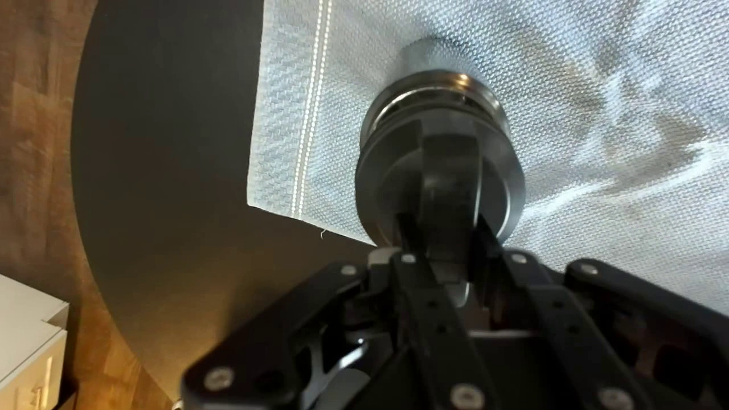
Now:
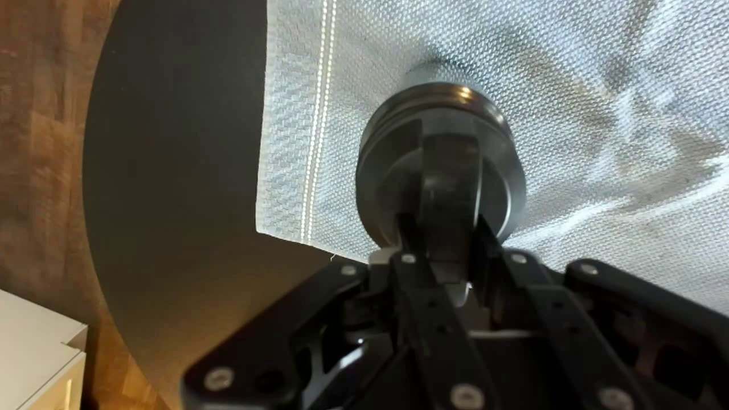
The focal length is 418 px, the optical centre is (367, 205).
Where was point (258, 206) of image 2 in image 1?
[250, 179]
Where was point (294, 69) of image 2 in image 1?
[290, 40]
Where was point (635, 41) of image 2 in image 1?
[627, 24]
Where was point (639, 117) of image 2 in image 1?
[627, 100]
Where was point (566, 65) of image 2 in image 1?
[559, 45]
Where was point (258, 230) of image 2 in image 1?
[249, 203]
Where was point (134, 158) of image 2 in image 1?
[125, 126]
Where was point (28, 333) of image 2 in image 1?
[8, 310]
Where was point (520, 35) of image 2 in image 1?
[516, 14]
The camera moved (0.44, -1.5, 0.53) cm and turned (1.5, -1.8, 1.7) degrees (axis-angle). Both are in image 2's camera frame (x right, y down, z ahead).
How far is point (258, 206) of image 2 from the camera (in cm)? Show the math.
Same point in image 1: (250, 179)
Lens distortion: small
Without the rotation = (250, 179) rotated by (-1.5, 1.8, -1.7) degrees = (264, 193)
Parallax in y = 193 - 206 = -13 px
Pixels from centre = 193 - 205 = -12 px
Depth = (focal length * move down - pixels from centre * move ahead) / parallax = (418 * (-1.5) - (-12) * 0.53) / (-13) = (-627 - (-6.36)) / (-13) = -620.64 / (-13) = 47.7 cm
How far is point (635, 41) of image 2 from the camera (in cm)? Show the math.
Same point in image 1: (627, 24)
Lens distortion: small
Without the rotation = (627, 24) rotated by (-1.5, 1.8, -1.7) degrees = (637, 26)
Parallax in y = 26 - 41 = -15 px
Pixels from centre = 26 - 205 = -179 px
Depth = (focal length * move down - pixels from centre * move ahead) / parallax = (418 * (-1.5) - (-179) * 0.53) / (-15) = (-627 - (-94.87)) / (-15) = -532.13 / (-15) = 35.5 cm
